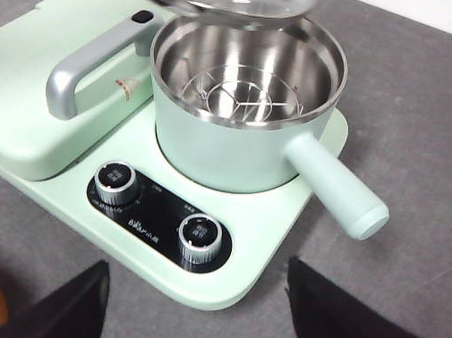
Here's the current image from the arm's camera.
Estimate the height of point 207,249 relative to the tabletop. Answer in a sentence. It's 71 mm up.
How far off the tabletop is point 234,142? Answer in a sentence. It's 120 mm up.
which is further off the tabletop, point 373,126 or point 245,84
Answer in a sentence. Point 245,84 is higher.
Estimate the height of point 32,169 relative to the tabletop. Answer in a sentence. It's 72 mm up.
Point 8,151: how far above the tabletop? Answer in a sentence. Its height is 84 mm.
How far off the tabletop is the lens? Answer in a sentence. The camera is at 342 mm.
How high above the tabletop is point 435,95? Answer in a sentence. It's 0 mm up.
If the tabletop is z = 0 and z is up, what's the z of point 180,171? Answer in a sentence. Its height is 58 mm.
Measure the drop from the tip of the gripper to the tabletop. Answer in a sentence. I'd estimate 225 mm.
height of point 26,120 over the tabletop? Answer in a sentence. It's 88 mm up.
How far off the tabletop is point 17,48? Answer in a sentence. Its height is 87 mm.
